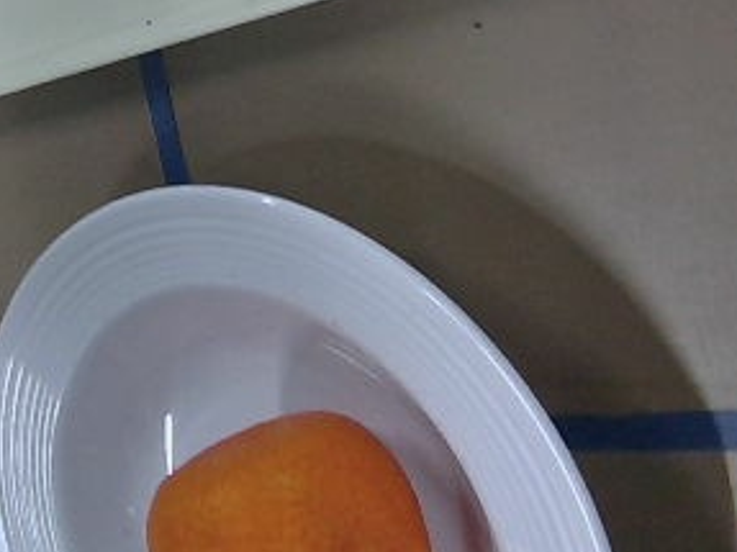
Estimate the distance from the camera to the point at x=581, y=432. No need to be exact.

Around 315 millimeters

What distance separates the point at x=676, y=237 from the camera? No need to be exact.

Around 289 millimeters

Determine whether the point at x=142, y=11 is positioned at a distance of less than 220 millimeters from the camera.

No

Measure the point at x=142, y=11 to the point at x=50, y=191, straight line. No need to be exact.

Around 79 millimeters

Length of the straight line joining the point at x=676, y=237 and the point at x=65, y=396? No need to be exact.

Around 195 millimeters

how far away is the point at x=50, y=191 from the camera in this shot
No need to be exact.

Around 398 millimeters

